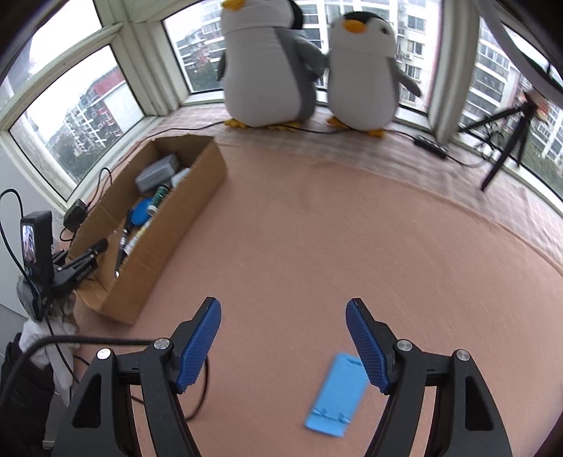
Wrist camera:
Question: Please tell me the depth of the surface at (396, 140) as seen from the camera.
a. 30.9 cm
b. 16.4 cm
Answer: a. 30.9 cm

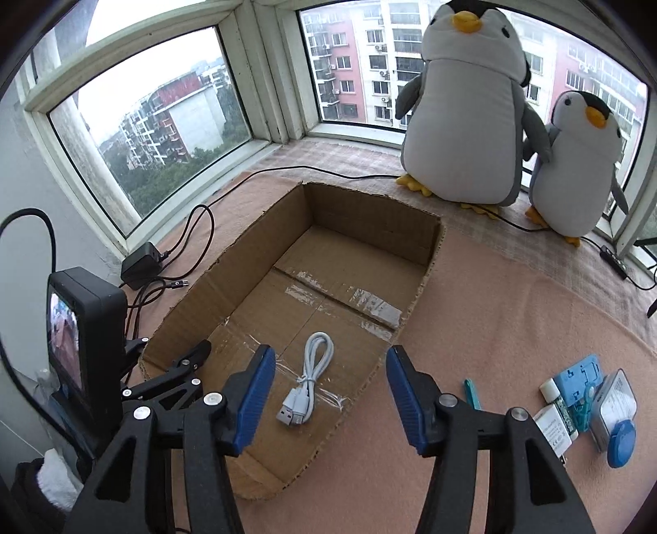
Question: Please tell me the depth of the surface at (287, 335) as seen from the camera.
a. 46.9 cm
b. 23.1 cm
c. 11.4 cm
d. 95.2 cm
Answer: b. 23.1 cm

